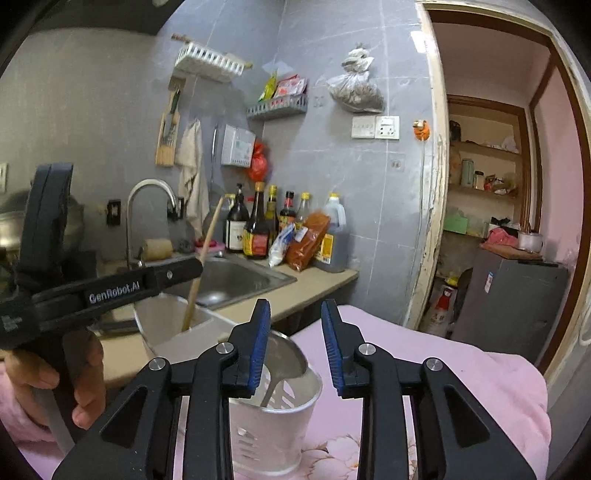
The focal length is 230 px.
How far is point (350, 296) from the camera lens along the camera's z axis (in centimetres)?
79.4

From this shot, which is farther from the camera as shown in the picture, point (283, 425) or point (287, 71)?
point (287, 71)

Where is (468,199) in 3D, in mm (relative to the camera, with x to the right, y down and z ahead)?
(1467, -388, 1452)

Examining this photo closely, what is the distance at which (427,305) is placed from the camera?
1.499 metres

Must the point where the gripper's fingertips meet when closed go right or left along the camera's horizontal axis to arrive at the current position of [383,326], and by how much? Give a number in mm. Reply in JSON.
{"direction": "right", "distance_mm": 174}

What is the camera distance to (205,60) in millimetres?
533

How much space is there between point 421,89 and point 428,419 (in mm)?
850

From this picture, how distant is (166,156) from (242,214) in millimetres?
356

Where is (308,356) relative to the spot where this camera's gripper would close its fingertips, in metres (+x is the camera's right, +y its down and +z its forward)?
(0.022, 0.130, 0.187)

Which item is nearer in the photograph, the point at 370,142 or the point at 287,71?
the point at 370,142

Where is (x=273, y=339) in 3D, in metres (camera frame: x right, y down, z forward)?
(-0.012, 0.060, 0.138)

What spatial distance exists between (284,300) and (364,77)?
0.732 meters

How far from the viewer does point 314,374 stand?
0.420ft

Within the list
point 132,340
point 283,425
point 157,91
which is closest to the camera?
point 283,425

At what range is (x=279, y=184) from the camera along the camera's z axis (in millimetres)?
946

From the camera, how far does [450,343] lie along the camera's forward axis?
0.326m

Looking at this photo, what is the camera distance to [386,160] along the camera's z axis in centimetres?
65.9

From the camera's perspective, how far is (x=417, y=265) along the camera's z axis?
64.5cm

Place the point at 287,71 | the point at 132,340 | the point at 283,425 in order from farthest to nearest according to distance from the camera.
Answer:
the point at 287,71, the point at 132,340, the point at 283,425

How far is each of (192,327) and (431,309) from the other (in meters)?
1.710

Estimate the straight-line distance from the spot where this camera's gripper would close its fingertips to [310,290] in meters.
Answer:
0.454

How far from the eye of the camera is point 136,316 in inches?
6.33

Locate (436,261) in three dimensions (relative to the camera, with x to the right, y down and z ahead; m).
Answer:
(0.471, 0.049, 0.644)

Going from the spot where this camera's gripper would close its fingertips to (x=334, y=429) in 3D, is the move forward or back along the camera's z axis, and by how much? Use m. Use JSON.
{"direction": "forward", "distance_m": 0.057}

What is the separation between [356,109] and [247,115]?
487mm

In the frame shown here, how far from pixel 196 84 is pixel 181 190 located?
42.8 centimetres
